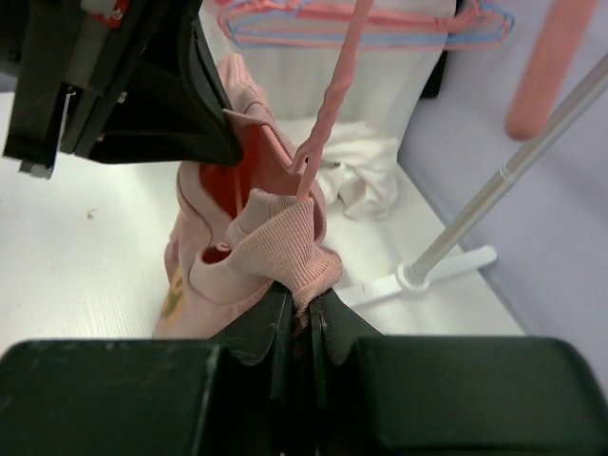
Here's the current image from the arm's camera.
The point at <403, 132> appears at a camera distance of 28.9 in.
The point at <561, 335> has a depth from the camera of 22.9 in.
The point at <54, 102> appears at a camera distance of 4.7 in.
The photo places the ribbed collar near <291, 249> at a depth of 4.7 in.
